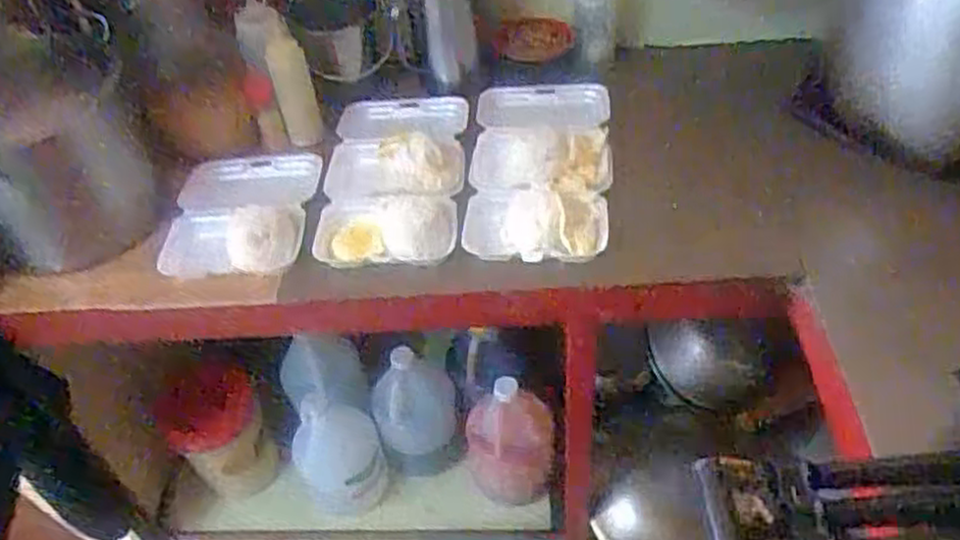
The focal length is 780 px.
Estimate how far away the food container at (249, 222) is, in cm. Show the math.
Edge pixels: (157, 269), (320, 156)
Real size: about 26.4 cm
Size in the image = sqrt((320 - 157)^2 + (269 - 156)^2) = 198 px
Depth = focal length * real size / size in the image = 780 * 26.4 / 198 = 104.0 cm
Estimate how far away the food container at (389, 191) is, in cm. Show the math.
Edge pixels: (392, 99), (392, 264)
Real size: about 22.3 cm
Size in the image = 264 - 99 = 165 px
Depth = focal length * real size / size in the image = 780 * 22.3 / 165 = 105.4 cm
